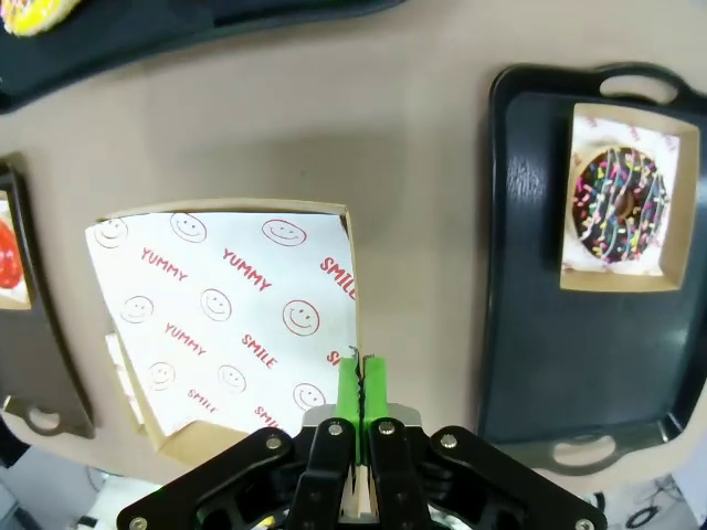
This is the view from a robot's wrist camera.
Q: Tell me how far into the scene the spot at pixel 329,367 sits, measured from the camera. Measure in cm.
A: around 17.1 centimetres
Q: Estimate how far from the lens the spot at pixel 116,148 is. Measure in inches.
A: around 12.8 inches
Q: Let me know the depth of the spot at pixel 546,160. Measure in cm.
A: around 29.2 centimetres
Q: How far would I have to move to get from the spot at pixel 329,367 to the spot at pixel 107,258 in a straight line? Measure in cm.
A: around 11.4 centimetres
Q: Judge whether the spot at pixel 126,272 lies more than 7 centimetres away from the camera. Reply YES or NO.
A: YES
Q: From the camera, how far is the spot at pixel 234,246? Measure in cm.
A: around 15.2 centimetres
